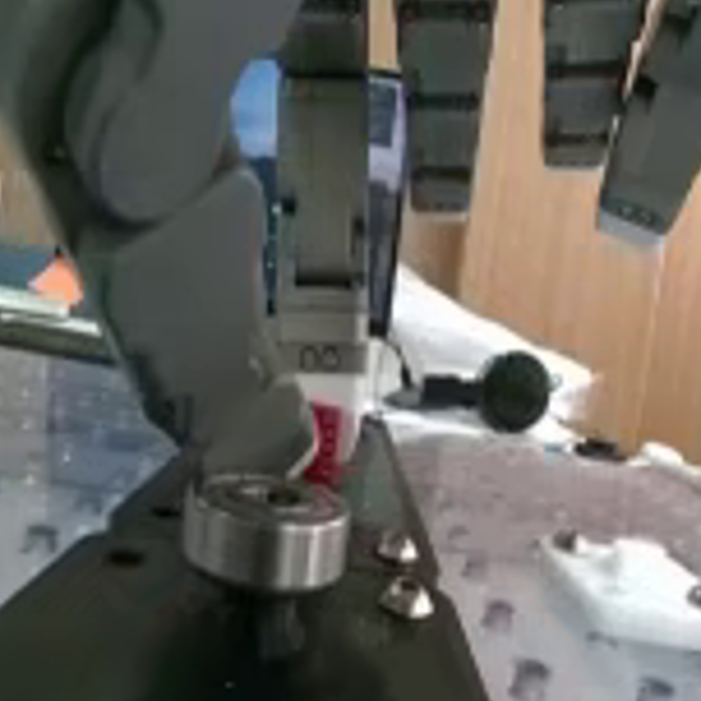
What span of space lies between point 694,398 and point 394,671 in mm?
2999

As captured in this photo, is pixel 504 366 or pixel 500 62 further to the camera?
pixel 500 62

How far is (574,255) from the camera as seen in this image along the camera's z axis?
8.471 feet

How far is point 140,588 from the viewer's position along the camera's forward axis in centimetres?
10.2

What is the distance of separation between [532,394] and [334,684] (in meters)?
0.91

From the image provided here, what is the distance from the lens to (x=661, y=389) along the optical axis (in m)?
2.66

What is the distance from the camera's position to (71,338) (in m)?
0.91

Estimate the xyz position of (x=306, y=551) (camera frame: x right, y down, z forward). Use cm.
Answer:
(-0.6, 2.0, 8.5)

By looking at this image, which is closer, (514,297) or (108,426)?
(108,426)

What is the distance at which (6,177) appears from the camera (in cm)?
277.8

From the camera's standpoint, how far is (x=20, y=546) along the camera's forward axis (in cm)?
13.0

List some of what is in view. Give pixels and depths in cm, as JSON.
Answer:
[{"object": "dark plate", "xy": [136, 671], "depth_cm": 8.0}]

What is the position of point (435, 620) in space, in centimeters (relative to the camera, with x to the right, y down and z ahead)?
(1.5, 3.5, 10.7)

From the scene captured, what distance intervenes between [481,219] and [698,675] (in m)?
2.50

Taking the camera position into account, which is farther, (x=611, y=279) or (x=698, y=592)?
(x=611, y=279)

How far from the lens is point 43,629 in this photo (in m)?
0.09

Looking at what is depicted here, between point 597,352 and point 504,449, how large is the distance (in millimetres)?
2456

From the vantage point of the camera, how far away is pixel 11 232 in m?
2.78
